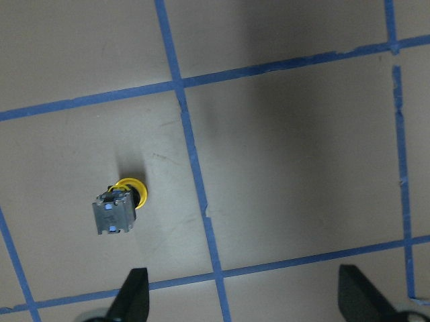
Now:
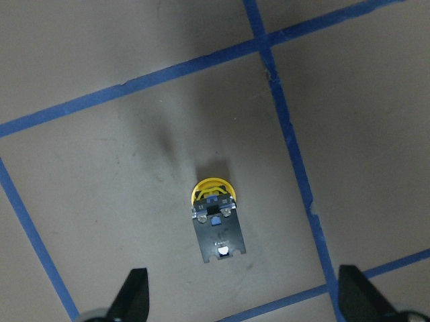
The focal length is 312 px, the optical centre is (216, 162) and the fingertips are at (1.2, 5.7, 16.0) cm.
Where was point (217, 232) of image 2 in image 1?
[108, 215]
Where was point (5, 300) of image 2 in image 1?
out of view
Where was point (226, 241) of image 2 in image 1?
[114, 222]
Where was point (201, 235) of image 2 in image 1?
[97, 215]
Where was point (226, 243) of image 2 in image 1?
[114, 223]
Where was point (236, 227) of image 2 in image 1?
[122, 213]
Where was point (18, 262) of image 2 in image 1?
out of view
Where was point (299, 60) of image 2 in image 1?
[204, 101]
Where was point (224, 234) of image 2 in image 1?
[113, 217]
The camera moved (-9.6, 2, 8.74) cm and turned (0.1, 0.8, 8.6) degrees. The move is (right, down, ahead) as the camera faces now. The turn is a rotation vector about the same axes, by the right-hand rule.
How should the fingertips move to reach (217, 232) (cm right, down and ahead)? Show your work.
Match in image 1: (108, 215)
Lens distortion: small
Without the rotation = (108, 215) rotated by (-0.1, -0.8, -8.6) degrees = (112, 232)
Disparity in x = 112 − 217 = -105 px
Pixels from centre = 112 − 216 = -104 px
Depth = (focal length × move right − pixels from centre × move ahead) / disparity = (312 × (-9.6) − (-104) × 8.74) / (-105) = (-2995.2 − (-908.96)) / (-105) = -2086.24 / (-105) = 19.9 cm
Right of the camera = (x − centre x) × depth / focal length = (217 − 216) × 19.9 / 312 = 0.1 cm
Down from the camera = (y − centre y) × depth / focal length = (232 − 162) × 19.9 / 312 = 4.5 cm
From the fingertips = (right, down, depth) − fingertips = (0.1, 4.5, 19.9) − (1.2, 5.7, 16.0) = (-1.1, -1.2, 3.9) cm
Would the fingertips close on that exact spot? no
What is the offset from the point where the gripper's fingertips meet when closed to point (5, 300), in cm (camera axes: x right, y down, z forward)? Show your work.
Match in image 1: out of view, so can't triangulate
Depth ≈ 28.3 cm
Right of the camera ≈ -19.3 cm
Down from the camera ≈ 12.6 cm
From the fingertips = (right, down, depth) − fingertips = (-19.3, 12.6, 28.3) − (1.2, 5.7, 16.0) = (-20.5, 6.9, 12.3) cm
Would the fingertips close on that exact spot? no
